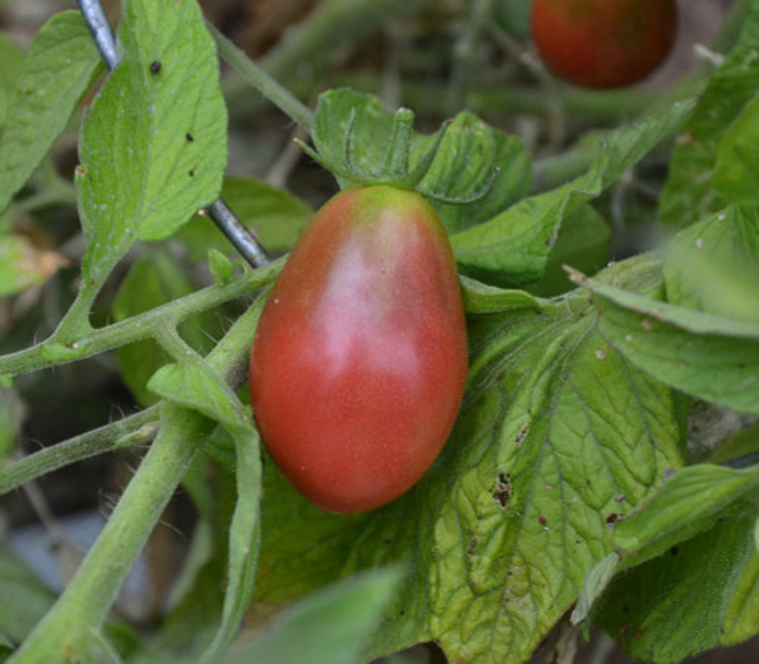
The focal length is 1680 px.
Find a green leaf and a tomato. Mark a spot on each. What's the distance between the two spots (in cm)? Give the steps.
Green leaf: at (545, 211), depth ≈ 34.7 cm
Tomato: at (360, 349), depth ≈ 31.6 cm
Offset across the image ≈ 4.7 cm
Depth offset = 34.7 - 31.6 = 3.1 cm
Distance = √(offset across the image² + depth offset²) = √(4.7² + 3.1²) = 5.6 cm
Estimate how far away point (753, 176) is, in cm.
32.4
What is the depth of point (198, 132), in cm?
33.1
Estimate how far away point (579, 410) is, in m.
0.34
